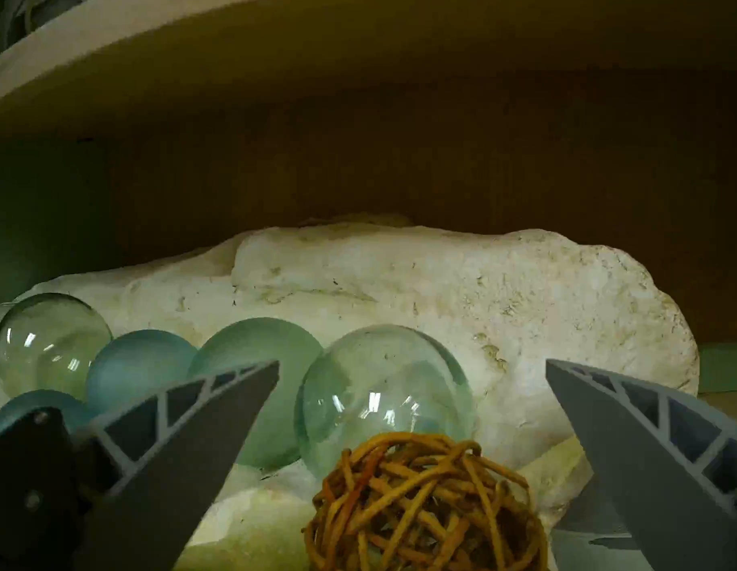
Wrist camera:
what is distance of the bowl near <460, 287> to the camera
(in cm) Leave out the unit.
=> 25.1
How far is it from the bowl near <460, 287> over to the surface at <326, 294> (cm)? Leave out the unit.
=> 12.2
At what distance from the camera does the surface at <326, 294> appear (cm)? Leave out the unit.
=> 32.8
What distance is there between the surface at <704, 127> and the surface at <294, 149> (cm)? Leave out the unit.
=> 42.9
